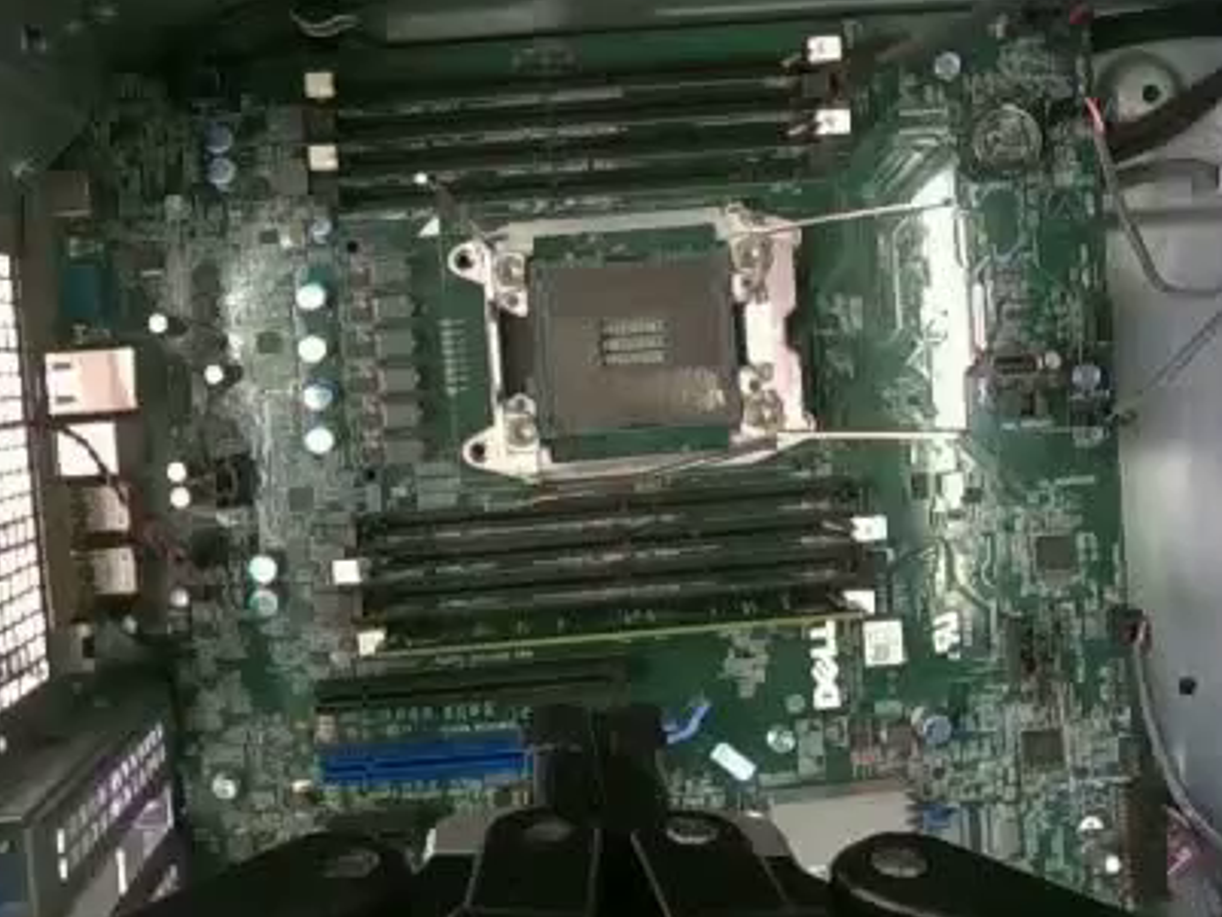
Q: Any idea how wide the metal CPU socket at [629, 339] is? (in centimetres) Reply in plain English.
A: Probably around 8.6 cm.
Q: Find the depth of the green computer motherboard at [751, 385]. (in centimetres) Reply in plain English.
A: About 35.5 cm.
